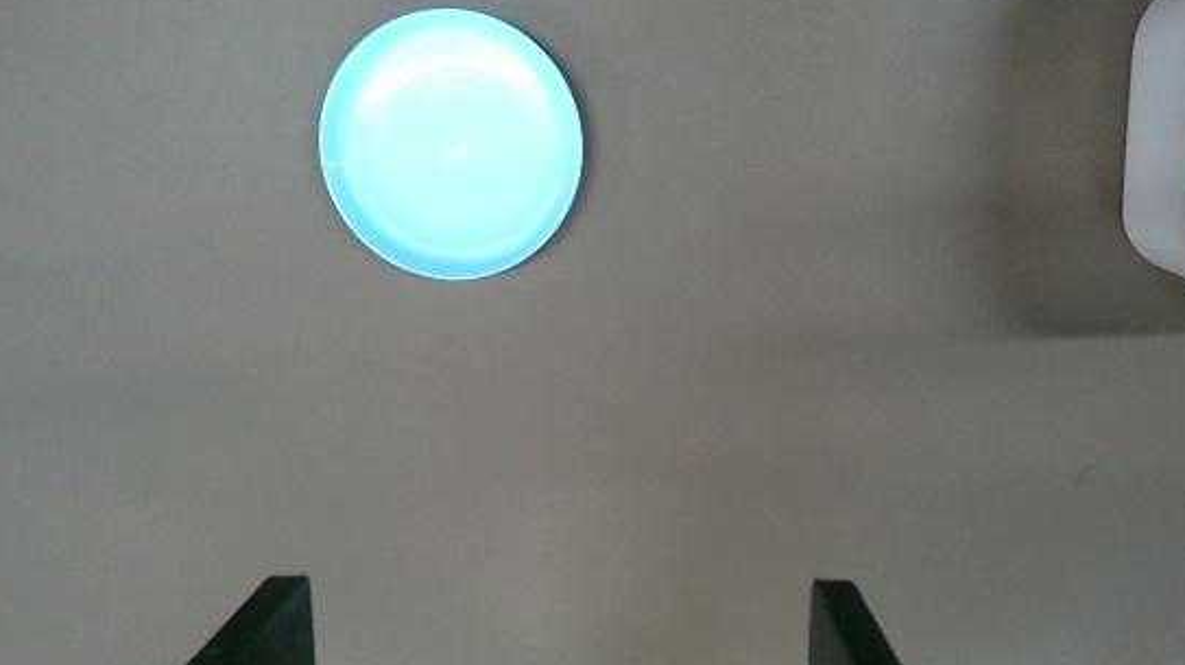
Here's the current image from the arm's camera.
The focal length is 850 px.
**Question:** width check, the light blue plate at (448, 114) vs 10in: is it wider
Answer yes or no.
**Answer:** no

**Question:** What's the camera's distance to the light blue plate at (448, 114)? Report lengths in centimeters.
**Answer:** 58.9

